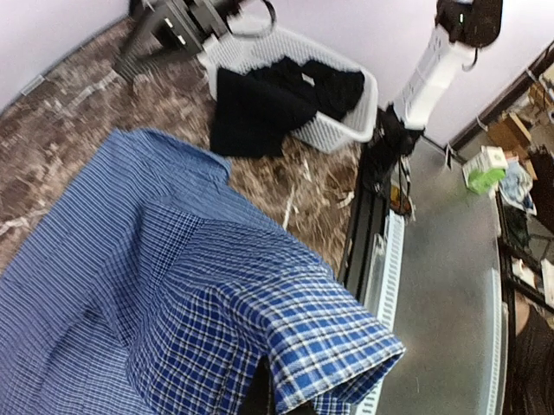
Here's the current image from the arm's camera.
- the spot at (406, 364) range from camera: 0.425 m
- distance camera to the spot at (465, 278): 0.564 m
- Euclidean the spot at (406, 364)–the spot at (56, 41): 0.966 m
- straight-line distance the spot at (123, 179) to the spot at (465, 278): 0.715 m
